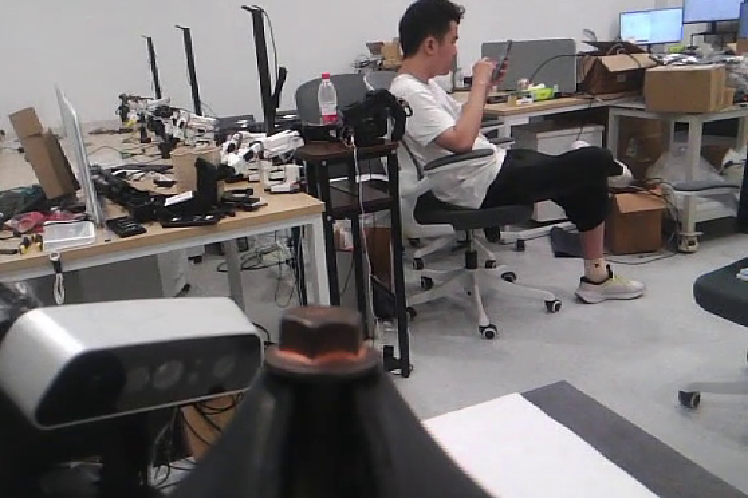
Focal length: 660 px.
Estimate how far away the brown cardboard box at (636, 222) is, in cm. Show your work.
Real size: about 28.6 cm
Endpoints: (636, 193), (636, 252)
Apparent size = 252 - 193 = 59 px
Distance from the camera = focal length * real size / apparent size = 660 * 28.6 / 59 = 319.9 cm
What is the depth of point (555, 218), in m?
3.636
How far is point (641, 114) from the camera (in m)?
3.290
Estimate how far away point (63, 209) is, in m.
2.006
